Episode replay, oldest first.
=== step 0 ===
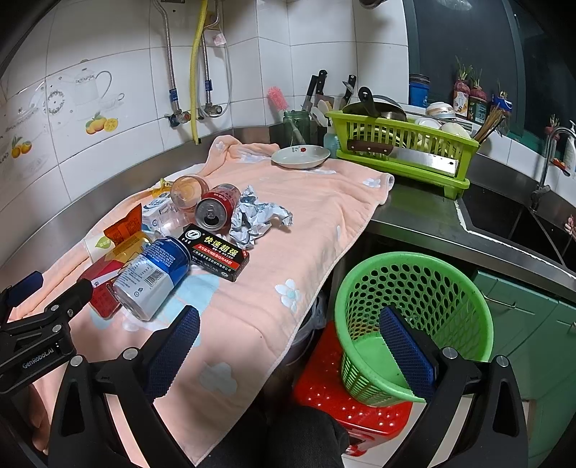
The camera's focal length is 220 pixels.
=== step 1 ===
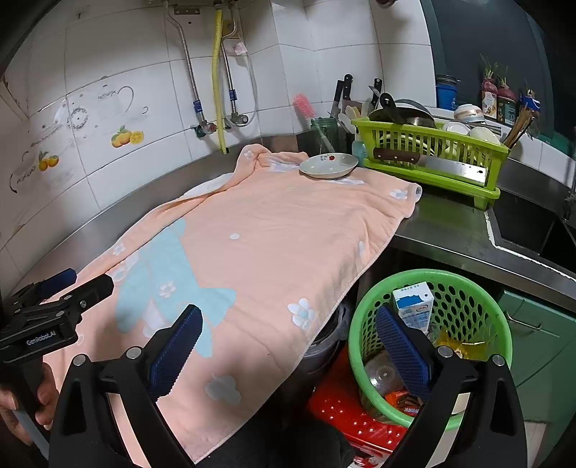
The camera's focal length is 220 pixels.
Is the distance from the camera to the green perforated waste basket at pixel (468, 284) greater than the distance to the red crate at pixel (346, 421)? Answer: No
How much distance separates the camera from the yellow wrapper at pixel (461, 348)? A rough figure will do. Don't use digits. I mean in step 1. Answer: Eleven inches
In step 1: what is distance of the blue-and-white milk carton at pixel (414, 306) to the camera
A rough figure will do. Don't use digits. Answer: Twelve inches
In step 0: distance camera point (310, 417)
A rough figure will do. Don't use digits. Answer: Ten inches
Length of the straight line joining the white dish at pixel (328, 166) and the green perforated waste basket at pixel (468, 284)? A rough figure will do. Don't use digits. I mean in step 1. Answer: Twenty-one inches
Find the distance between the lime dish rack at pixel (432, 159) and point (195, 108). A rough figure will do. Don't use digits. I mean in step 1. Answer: Twenty-six inches
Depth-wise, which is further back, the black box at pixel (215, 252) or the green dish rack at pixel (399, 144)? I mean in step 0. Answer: The green dish rack
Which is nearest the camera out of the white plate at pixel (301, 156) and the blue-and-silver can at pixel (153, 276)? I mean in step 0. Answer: The blue-and-silver can
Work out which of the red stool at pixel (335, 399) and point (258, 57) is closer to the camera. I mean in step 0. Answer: The red stool at pixel (335, 399)
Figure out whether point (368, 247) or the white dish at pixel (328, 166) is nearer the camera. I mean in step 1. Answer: Point (368, 247)
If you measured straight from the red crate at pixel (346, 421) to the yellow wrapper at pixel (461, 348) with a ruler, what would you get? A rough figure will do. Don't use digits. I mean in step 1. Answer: Eleven inches
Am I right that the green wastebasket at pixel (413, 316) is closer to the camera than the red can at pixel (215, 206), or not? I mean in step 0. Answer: No
